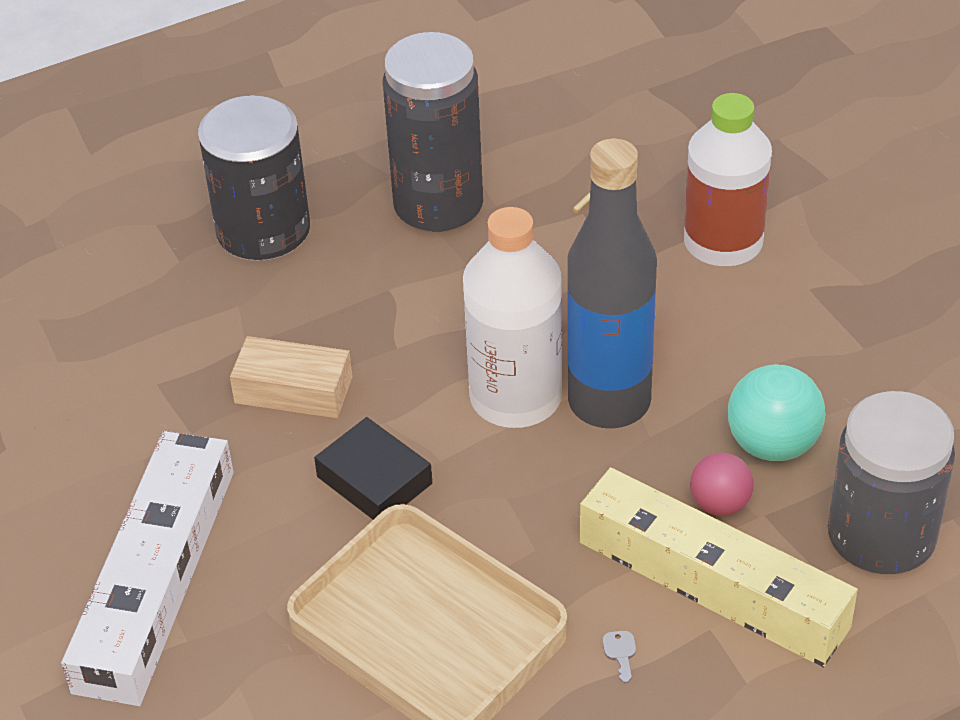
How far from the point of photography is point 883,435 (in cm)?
127.7

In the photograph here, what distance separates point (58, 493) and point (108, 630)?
160mm

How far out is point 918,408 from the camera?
1.29 m

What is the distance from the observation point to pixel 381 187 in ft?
5.31

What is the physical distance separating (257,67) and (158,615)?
597mm

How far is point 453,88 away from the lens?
147.9cm

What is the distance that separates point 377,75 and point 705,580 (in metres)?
0.61

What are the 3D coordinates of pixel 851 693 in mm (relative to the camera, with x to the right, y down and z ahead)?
(235, 211, 1277)

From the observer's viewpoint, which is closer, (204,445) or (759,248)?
(204,445)

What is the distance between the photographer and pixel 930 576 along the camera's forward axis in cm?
133.7

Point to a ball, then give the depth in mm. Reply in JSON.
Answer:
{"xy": [721, 484], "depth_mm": 1348}

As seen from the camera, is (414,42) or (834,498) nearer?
(834,498)

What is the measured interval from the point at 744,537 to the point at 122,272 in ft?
1.79

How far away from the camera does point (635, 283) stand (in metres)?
1.34

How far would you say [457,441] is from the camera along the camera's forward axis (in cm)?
143.2

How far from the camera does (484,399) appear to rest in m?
1.43

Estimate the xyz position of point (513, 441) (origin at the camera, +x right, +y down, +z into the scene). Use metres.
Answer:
(0.024, 0.058, 1.430)

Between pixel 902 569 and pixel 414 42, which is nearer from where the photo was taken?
pixel 902 569

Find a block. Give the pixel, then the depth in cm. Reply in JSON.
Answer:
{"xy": [291, 377], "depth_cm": 143.9}
